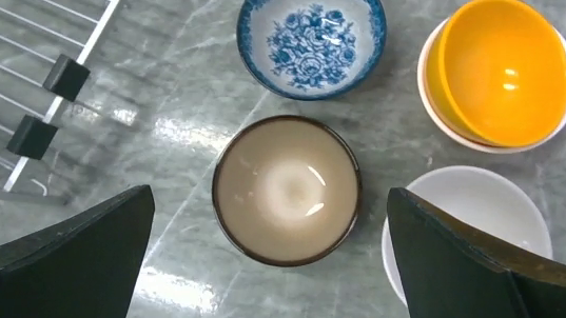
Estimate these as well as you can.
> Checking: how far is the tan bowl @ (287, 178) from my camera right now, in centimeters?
About 36.4 cm.
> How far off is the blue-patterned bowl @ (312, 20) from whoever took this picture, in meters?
About 0.376 m.
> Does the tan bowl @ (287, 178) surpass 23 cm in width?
No.
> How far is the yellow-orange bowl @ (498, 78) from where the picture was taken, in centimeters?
About 32.8 cm.
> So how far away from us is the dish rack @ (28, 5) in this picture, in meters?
About 0.423 m.
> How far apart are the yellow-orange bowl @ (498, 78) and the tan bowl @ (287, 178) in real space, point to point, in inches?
About 7.5 in.
